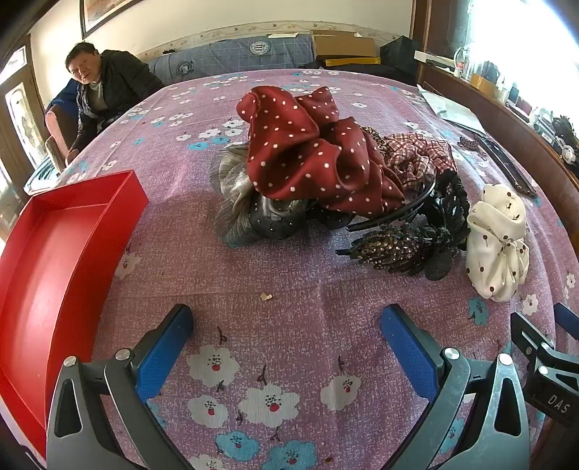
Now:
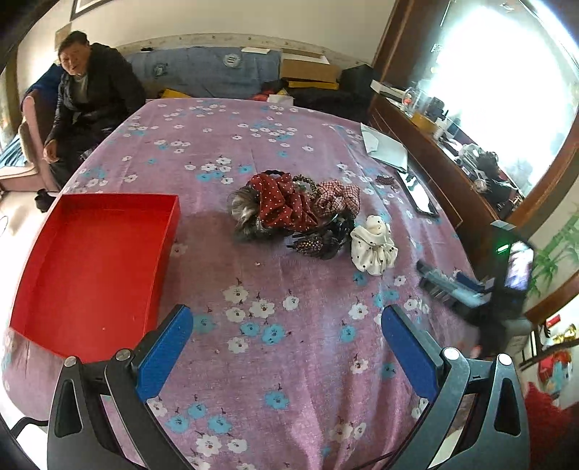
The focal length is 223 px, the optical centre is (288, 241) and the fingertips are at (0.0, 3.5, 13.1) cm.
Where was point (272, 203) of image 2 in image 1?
[280, 134]
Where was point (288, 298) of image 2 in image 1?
[336, 380]
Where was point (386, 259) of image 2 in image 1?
[519, 269]
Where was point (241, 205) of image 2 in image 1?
[233, 168]
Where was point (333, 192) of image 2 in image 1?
[413, 148]
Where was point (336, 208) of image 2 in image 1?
[425, 173]
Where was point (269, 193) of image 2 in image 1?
[274, 118]
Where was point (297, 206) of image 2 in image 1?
[354, 142]
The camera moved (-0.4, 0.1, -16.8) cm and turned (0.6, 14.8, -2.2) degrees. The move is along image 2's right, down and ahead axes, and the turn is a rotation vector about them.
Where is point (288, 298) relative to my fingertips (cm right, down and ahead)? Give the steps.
In image 1: (336, 380)
Lens distortion: too large to triangulate
Estimated depth ~ 26.2 cm
Right of the camera = (x - centre x) * depth / focal length = (288 - 288) * 26.2 / 223 = 0.0 cm
Down from the camera = (y - centre y) * depth / focal length = (298 - 241) * 26.2 / 223 = 6.7 cm
Offset = (right, down, depth) - fingertips = (0.0, 6.7, 26.2) - (0.0, 3.5, 13.1) = (0.0, 3.2, 13.1) cm
Between the fingers? no
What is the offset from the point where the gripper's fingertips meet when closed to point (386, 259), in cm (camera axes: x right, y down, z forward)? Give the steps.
In image 1: (519, 269)
Lens distortion: too large to triangulate
Estimated depth ~ 30.8 cm
Right of the camera ~ 14.6 cm
Down from the camera ~ 2.6 cm
Offset = (right, down, depth) - fingertips = (14.6, 2.6, 30.8) - (0.0, 3.5, 13.1) = (14.6, -0.9, 17.7) cm
Between the fingers? no
